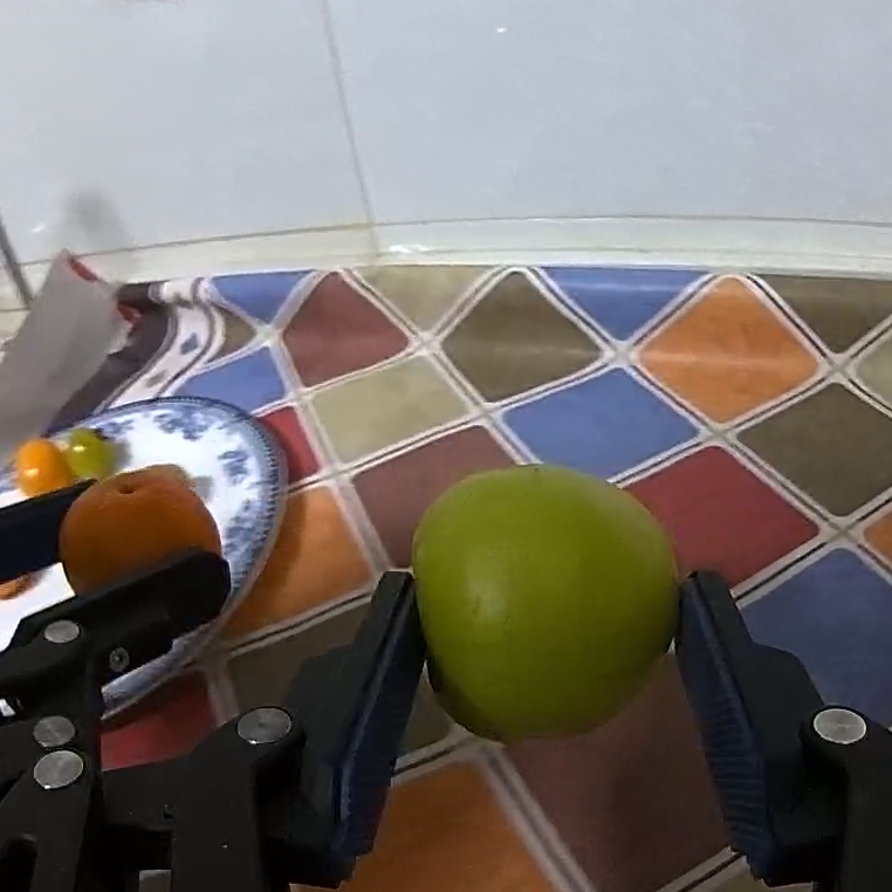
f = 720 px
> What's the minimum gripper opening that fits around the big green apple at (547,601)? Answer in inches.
1.6
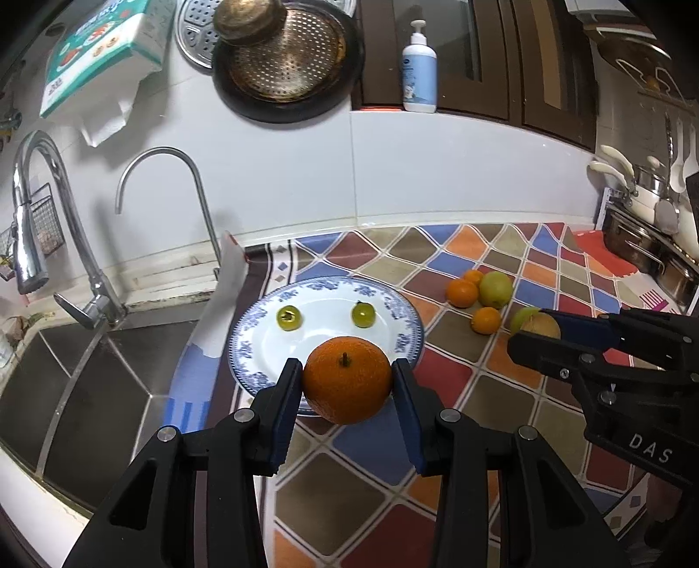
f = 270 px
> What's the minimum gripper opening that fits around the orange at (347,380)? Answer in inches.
1.5
